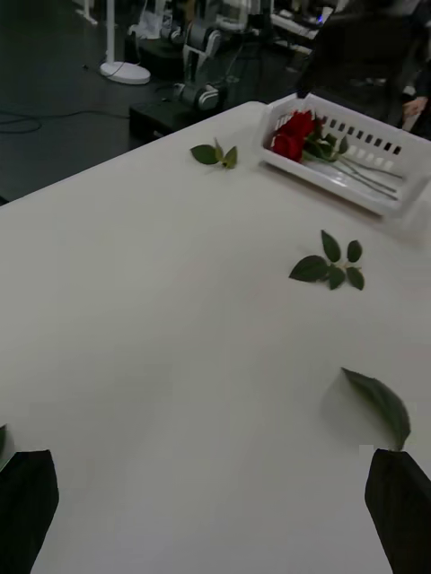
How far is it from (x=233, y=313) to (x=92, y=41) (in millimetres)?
4666

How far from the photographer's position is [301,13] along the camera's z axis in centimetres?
302.8

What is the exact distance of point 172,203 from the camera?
2.091 ft

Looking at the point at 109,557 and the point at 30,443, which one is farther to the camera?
the point at 30,443

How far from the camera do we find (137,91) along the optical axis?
3117mm

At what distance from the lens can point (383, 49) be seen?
357 mm

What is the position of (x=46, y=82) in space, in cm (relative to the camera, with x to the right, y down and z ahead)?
(-138.3, -169.4, 287.9)

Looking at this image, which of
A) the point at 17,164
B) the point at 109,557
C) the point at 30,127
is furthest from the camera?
the point at 30,127

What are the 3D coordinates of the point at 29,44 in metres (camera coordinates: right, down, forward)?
(-1.824, -2.410, 3.445)

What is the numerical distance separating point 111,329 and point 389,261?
504 millimetres

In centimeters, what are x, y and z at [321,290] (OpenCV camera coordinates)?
(16.7, 0.5, 54.8)

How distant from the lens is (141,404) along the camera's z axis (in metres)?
0.36

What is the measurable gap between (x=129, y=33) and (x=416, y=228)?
4189mm

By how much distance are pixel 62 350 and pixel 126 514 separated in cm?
18.1

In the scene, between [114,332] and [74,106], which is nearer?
[114,332]

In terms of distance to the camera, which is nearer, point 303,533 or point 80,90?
point 303,533

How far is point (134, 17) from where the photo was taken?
4.62 meters

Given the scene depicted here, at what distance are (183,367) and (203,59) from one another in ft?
7.77

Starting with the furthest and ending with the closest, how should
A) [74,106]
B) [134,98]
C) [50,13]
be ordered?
[50,13] → [134,98] → [74,106]

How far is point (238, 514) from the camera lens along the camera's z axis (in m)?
0.31

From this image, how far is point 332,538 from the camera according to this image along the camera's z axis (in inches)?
12.26

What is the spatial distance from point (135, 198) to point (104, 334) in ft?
0.98

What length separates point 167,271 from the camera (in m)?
0.51
